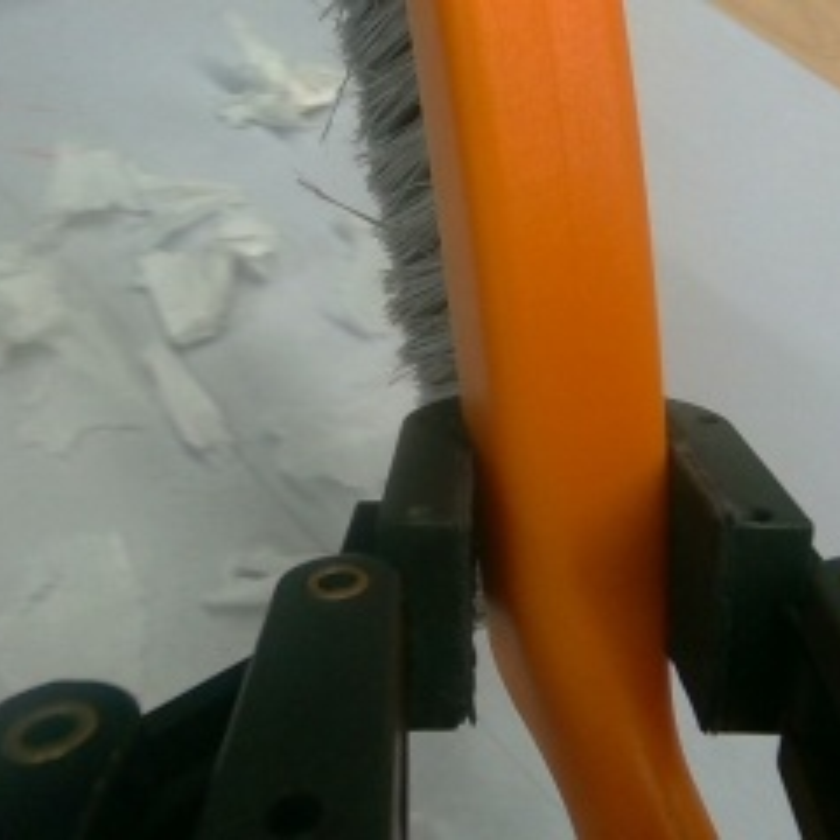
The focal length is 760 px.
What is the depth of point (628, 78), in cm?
8.1
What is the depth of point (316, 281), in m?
0.256
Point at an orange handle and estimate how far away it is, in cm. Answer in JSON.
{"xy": [523, 61], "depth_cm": 7.8}
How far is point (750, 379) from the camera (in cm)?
25.6
